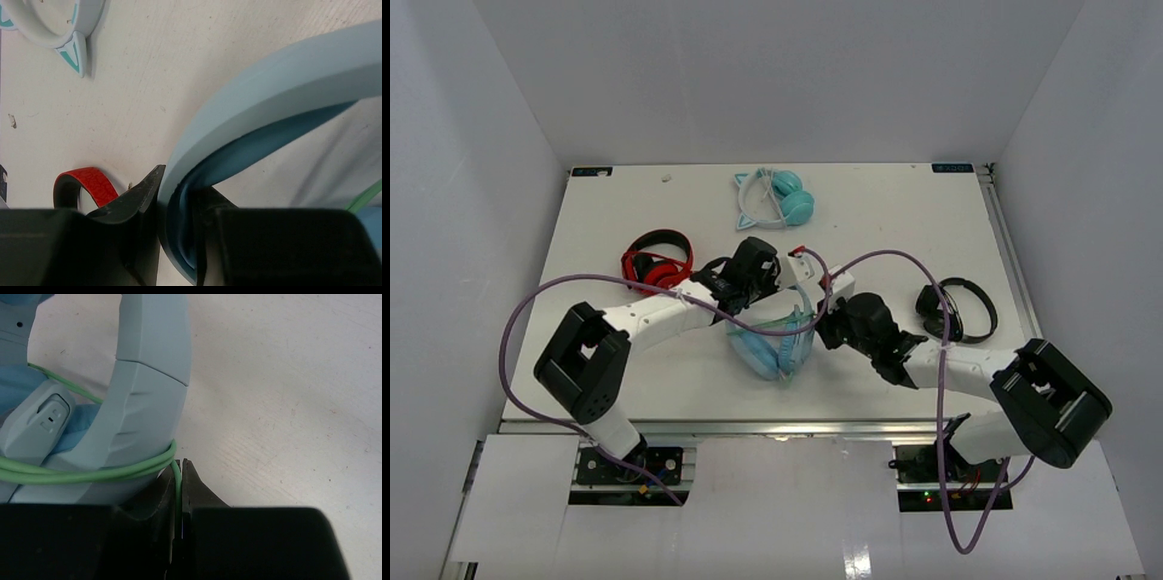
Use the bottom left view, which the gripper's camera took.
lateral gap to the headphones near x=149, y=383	Left 1.0 cm.
